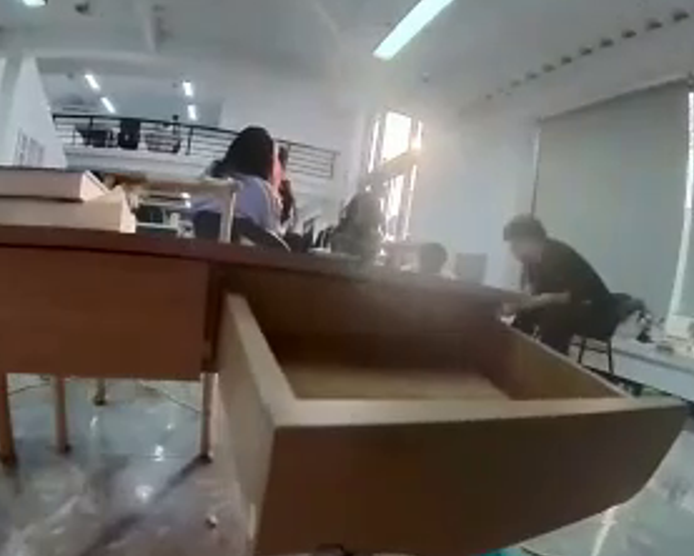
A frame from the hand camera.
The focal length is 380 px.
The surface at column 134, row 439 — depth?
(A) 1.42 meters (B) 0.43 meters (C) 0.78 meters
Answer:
C
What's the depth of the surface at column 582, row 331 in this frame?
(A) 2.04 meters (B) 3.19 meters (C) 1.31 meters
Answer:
A
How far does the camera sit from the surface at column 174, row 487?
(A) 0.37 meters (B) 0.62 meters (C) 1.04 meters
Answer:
B
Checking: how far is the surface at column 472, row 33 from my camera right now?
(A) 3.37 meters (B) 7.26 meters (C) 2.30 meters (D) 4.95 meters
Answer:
A
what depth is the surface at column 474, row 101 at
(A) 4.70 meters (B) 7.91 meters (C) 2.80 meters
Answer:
A
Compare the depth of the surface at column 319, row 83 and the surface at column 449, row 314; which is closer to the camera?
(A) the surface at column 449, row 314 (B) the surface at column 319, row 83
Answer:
A
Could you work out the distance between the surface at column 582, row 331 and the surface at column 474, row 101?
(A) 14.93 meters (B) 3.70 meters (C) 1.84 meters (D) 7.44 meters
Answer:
B
